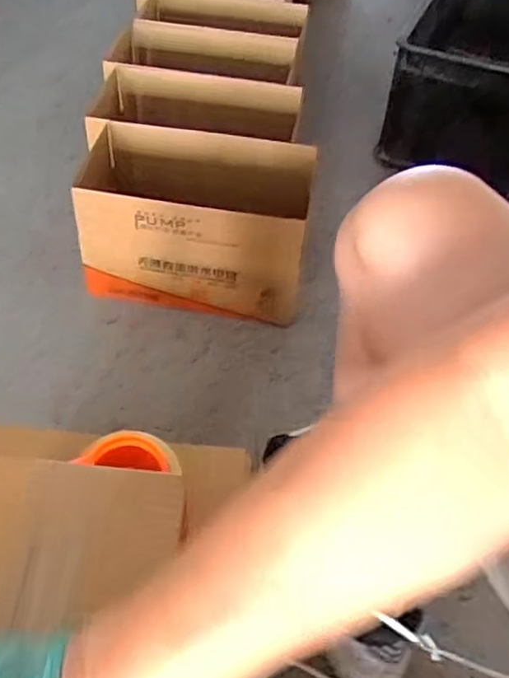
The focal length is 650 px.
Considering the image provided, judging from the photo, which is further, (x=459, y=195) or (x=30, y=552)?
(x=459, y=195)

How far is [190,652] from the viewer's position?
0.30m

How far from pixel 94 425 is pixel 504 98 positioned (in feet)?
3.08

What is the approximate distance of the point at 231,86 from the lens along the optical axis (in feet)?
3.59

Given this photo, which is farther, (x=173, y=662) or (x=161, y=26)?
(x=161, y=26)

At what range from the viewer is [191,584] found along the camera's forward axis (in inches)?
12.34

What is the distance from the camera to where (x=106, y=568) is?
408 mm

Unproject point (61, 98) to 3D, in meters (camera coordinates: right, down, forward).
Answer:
(-0.429, -0.534, 1.378)

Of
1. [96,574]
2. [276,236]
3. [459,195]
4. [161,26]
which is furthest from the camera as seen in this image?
[161,26]

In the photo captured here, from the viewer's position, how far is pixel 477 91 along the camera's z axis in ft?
3.87

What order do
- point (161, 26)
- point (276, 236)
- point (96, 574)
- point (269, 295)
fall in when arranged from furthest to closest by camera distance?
point (161, 26)
point (269, 295)
point (276, 236)
point (96, 574)

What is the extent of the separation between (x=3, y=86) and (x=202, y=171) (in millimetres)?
615

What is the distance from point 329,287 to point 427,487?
2.620ft

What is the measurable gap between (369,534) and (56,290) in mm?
891

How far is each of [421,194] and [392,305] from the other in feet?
0.27

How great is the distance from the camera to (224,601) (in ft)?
1.01

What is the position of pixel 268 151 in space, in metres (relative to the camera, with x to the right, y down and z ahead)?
(0.021, -0.286, 0.975)

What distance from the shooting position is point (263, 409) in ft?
3.10

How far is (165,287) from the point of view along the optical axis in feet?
3.25

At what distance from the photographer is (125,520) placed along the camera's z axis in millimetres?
424

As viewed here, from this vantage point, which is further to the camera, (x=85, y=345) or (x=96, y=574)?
(x=85, y=345)

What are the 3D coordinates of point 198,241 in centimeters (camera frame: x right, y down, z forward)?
(-8.0, -13.9, 90.9)

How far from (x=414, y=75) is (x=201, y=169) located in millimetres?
439
